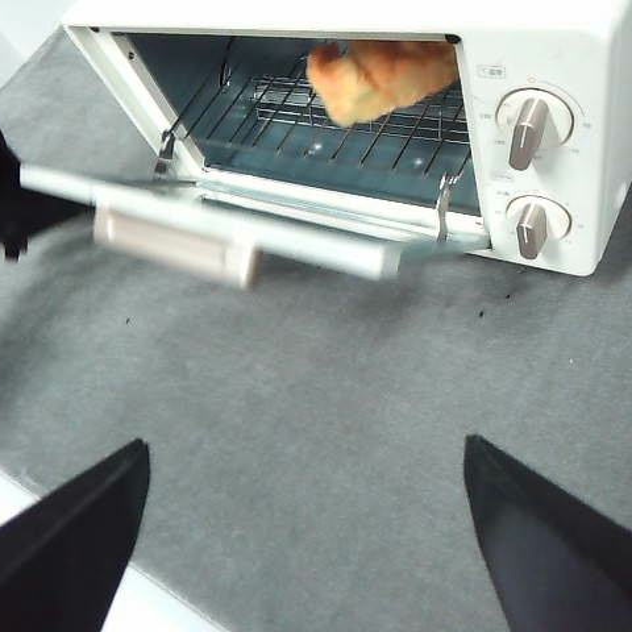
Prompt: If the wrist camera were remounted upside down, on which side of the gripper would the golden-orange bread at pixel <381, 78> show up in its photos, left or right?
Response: Left

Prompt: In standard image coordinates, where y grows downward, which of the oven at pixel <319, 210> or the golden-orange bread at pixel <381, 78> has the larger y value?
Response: The oven

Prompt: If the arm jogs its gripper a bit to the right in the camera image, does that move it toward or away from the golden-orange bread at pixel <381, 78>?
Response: Toward

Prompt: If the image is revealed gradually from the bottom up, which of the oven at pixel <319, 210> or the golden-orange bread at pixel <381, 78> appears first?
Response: The oven

